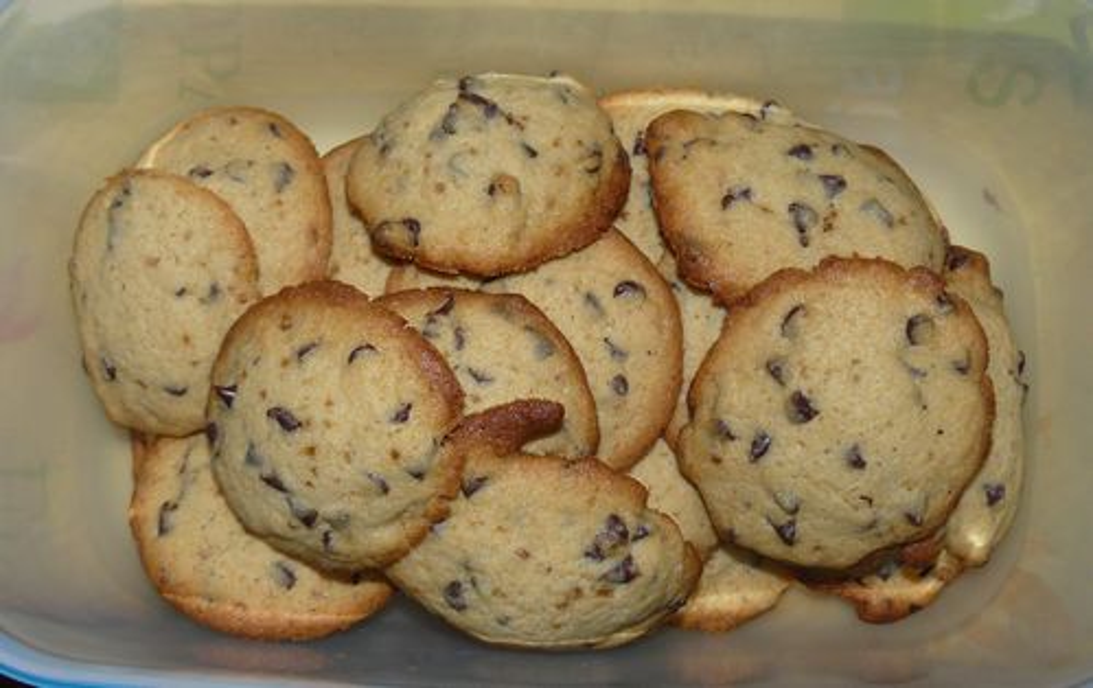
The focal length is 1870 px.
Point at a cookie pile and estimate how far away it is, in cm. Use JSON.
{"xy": [544, 364], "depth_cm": 39.0}
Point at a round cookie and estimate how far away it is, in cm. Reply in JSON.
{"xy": [840, 413], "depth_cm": 38.7}
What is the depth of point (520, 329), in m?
0.39
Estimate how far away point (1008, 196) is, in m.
0.46
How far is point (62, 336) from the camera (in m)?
0.43
